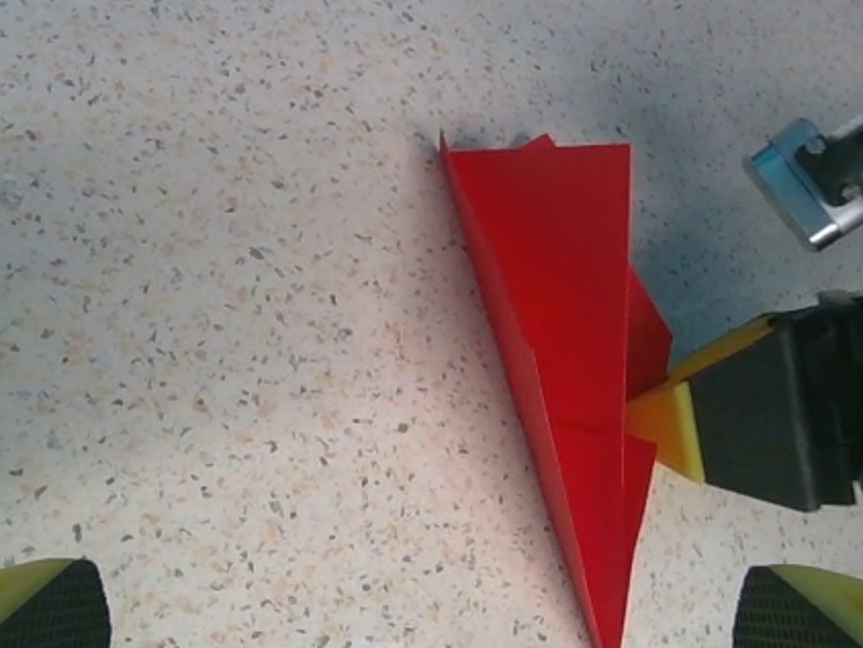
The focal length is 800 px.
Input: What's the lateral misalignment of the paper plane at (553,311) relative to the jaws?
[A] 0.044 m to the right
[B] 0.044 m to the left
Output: [A] 0.044 m to the right
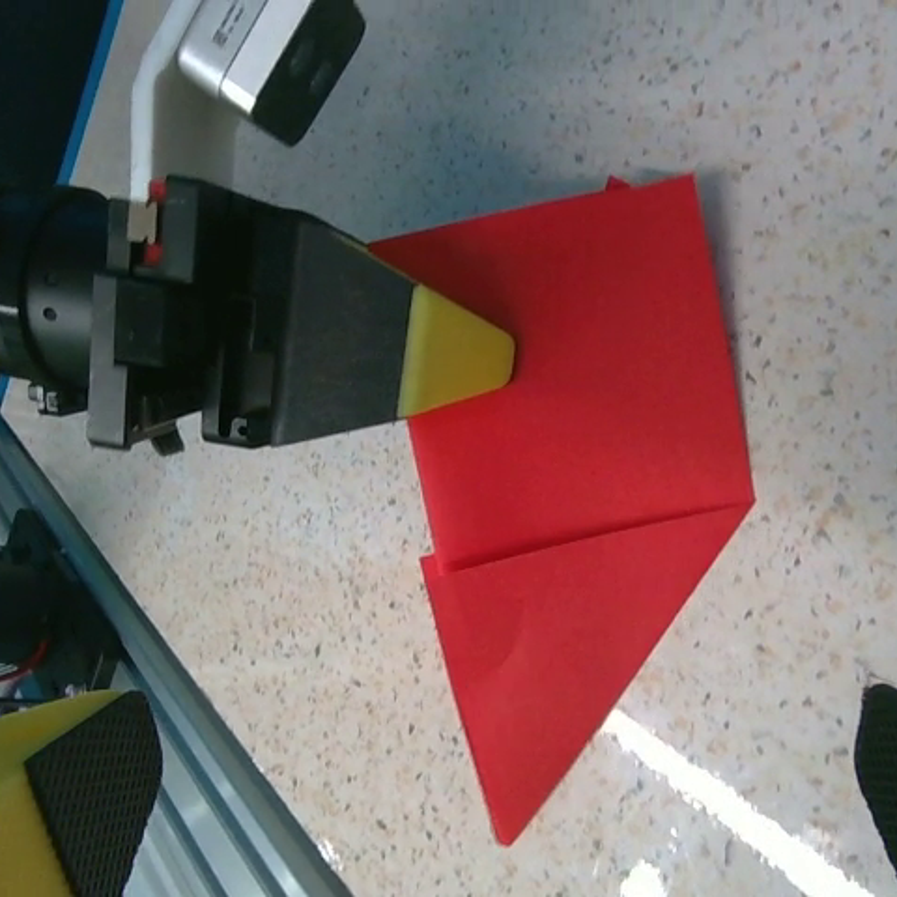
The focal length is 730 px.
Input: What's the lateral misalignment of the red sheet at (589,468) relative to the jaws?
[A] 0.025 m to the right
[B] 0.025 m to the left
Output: [A] 0.025 m to the right
